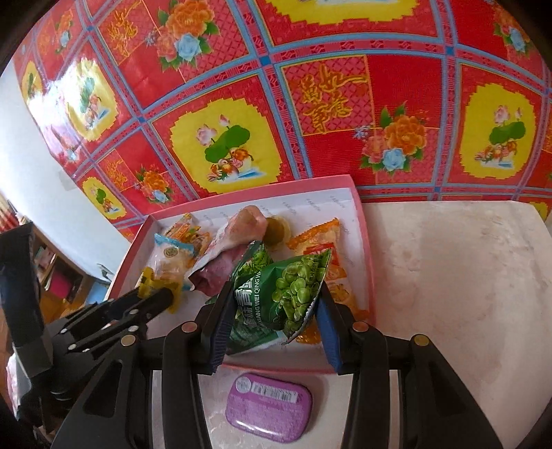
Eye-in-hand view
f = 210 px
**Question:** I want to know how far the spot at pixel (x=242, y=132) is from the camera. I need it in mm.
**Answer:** 178 mm.

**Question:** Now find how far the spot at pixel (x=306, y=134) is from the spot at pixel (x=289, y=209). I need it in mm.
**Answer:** 86 mm.

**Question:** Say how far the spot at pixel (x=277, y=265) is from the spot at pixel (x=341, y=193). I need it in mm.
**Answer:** 131 mm.

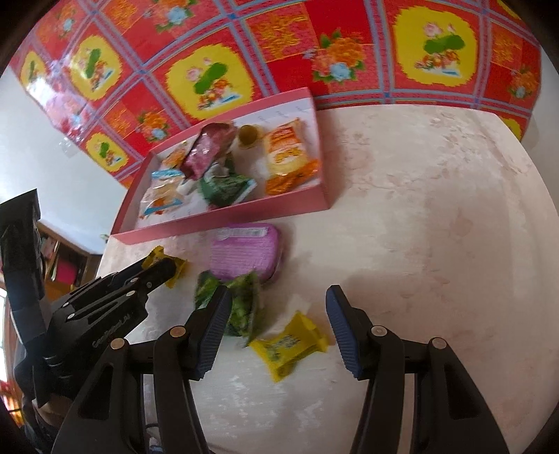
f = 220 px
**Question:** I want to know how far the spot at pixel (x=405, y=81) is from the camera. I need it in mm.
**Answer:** 178 mm.

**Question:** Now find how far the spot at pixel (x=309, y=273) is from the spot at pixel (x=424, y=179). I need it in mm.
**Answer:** 127 mm.

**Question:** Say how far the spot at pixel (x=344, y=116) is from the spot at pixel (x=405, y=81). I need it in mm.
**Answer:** 99 mm.

